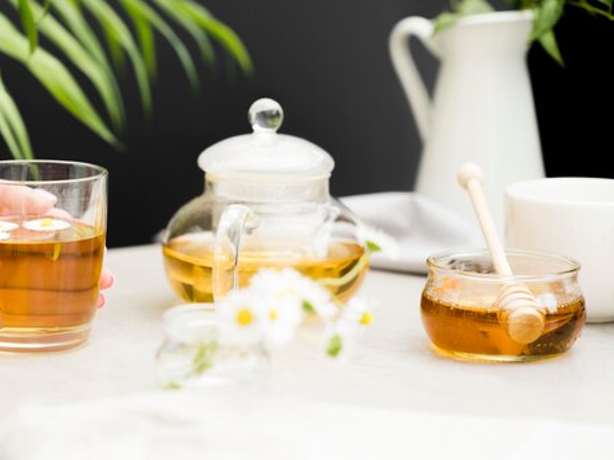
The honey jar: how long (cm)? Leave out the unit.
8.7
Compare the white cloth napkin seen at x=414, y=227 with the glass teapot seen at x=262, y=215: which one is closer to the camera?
glass teapot
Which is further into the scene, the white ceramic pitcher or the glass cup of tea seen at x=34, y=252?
white ceramic pitcher
